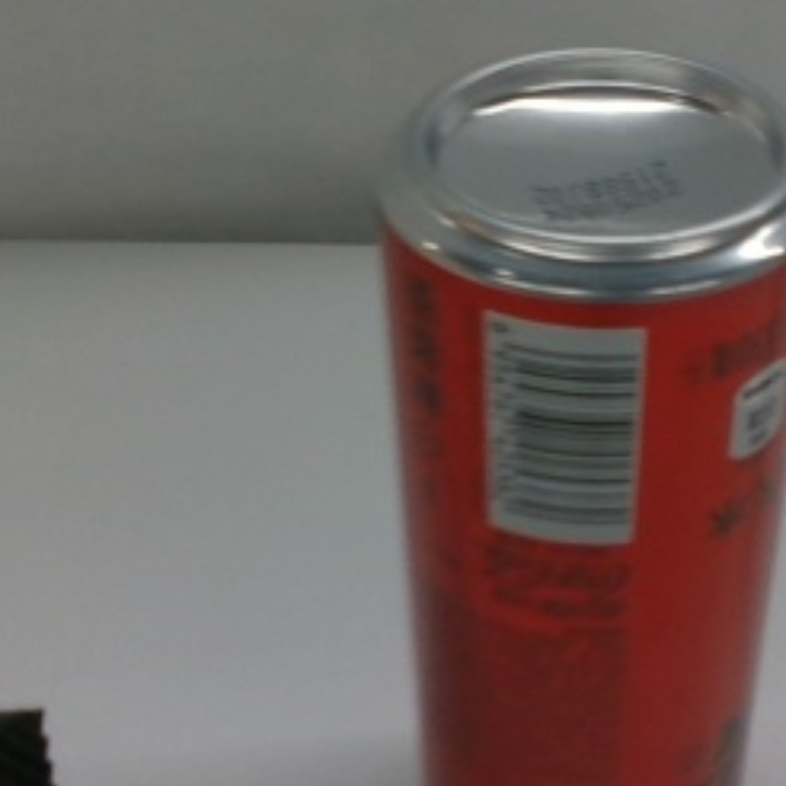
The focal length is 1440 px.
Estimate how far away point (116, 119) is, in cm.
41.0
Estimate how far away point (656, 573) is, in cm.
17.6
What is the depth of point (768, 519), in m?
0.191
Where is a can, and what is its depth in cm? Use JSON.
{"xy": [605, 202], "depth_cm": 15.9}
